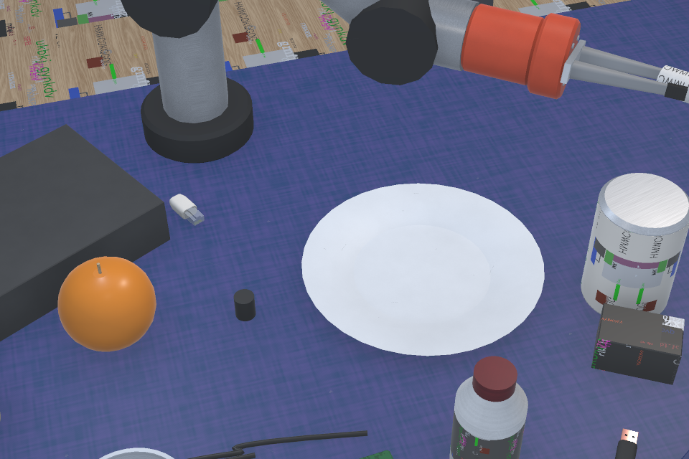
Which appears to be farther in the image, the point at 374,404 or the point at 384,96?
the point at 384,96

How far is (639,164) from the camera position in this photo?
107.4 cm

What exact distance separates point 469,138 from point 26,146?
43.3 cm

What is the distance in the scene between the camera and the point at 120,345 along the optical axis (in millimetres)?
877

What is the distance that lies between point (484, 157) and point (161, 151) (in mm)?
319

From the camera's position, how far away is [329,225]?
993 millimetres

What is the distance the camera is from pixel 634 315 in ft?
2.89

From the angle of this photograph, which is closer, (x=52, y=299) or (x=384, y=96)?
(x=52, y=299)

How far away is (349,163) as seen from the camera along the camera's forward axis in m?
1.08

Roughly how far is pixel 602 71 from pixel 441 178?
0.19 meters

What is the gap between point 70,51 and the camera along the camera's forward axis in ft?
9.40

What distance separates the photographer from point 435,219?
1.01 meters

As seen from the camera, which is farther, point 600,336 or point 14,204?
point 14,204

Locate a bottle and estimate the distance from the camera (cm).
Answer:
[489, 413], 75.4 cm

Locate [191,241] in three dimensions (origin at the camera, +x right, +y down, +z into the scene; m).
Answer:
(-0.140, 0.011, 1.000)

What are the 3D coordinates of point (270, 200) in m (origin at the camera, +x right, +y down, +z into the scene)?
(-0.071, -0.028, 1.040)

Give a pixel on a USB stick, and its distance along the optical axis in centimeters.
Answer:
(627, 445), 82.2 centimeters

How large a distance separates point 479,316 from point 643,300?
0.443 feet

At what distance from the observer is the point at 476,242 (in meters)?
0.99
